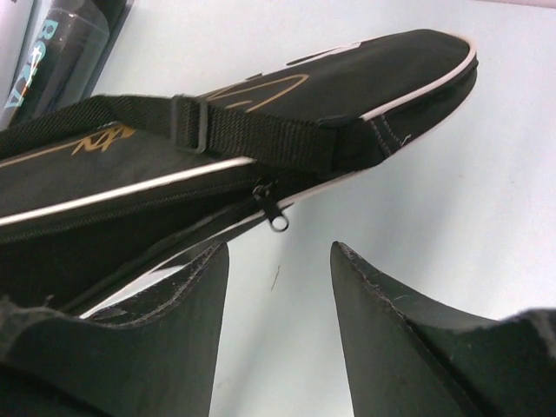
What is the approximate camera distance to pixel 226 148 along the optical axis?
156 mm

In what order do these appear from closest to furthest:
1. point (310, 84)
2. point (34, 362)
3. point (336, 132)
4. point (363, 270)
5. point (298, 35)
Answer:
point (34, 362) → point (363, 270) → point (336, 132) → point (310, 84) → point (298, 35)

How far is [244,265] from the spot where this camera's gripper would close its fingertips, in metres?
0.195

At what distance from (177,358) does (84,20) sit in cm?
46.2

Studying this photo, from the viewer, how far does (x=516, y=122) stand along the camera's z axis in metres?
0.294

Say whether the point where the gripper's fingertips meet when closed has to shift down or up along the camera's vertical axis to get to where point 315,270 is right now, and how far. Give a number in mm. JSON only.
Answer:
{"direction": "down", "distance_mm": 39}

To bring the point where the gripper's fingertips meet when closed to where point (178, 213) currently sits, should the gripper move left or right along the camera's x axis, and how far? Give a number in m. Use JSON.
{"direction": "left", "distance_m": 0.047}

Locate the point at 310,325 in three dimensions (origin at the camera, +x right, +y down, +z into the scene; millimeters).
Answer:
(26, 104, 310)

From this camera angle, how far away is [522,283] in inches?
10.70

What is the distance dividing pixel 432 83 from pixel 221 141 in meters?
0.111

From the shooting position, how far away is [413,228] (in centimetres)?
30.0

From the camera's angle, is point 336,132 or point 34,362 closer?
point 34,362

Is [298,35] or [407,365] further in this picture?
[298,35]

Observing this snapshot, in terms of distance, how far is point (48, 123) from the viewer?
18.3 centimetres

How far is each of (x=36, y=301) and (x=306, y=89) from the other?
0.165m

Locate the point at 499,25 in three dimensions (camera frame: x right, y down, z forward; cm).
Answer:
(20.1, -17.1, 31.0)

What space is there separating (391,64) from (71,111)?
0.581 ft

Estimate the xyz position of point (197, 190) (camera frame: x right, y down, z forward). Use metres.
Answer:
(-0.038, -0.009, 0.155)

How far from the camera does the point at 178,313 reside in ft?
0.255

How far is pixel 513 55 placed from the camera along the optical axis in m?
0.304

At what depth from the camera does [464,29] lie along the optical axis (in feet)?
1.041

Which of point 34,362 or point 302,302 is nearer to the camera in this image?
point 34,362

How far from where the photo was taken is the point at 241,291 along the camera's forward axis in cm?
33.4

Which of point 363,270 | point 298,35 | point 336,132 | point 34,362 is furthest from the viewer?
point 298,35

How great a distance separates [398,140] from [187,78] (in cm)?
31.2

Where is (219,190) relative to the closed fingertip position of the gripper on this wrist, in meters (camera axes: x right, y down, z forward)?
(-0.028, -0.026, 0.008)

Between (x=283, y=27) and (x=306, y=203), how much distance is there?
0.667ft
